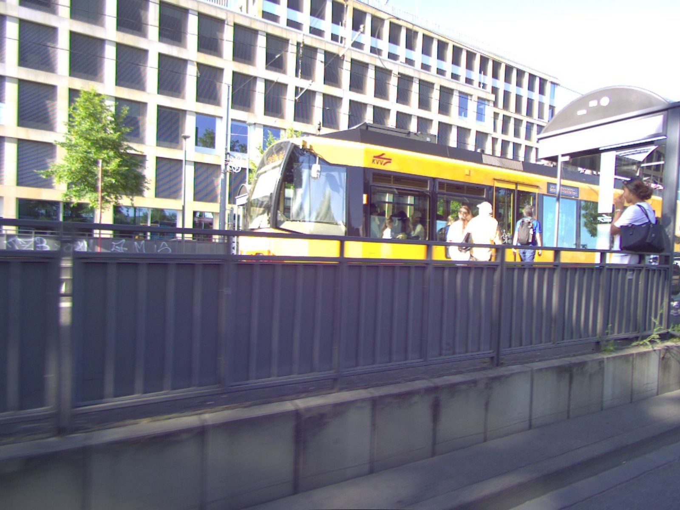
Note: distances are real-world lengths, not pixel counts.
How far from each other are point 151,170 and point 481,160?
2872 cm

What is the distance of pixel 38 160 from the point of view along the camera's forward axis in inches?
1154

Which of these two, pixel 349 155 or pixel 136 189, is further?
pixel 136 189

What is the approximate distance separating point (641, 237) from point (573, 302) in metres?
1.06

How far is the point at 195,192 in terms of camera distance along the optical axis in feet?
111

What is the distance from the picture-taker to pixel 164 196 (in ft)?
107

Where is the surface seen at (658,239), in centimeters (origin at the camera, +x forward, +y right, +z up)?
(394, 313, 15)

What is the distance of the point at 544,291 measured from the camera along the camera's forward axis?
3.57 meters

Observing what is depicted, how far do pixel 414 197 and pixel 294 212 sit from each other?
4975mm

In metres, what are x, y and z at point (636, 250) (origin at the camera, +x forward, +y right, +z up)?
(4.23, 3.12, 0.04)

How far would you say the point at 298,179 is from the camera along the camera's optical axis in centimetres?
767

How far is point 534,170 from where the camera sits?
10.5 meters

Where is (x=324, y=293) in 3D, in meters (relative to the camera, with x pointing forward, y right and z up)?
(2.57, -0.09, -0.22)

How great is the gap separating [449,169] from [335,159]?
2.74m

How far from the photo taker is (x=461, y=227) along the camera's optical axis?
662 centimetres

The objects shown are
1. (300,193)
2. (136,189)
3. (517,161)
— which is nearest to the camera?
(300,193)

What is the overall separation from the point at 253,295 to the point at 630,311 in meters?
4.04

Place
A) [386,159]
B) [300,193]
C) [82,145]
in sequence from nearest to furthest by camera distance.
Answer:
[300,193]
[386,159]
[82,145]

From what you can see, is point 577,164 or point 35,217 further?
point 577,164

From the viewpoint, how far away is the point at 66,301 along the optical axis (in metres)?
1.99

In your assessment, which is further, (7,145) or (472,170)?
(7,145)

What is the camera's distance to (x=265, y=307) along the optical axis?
2406mm

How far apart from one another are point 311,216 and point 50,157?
29539 mm
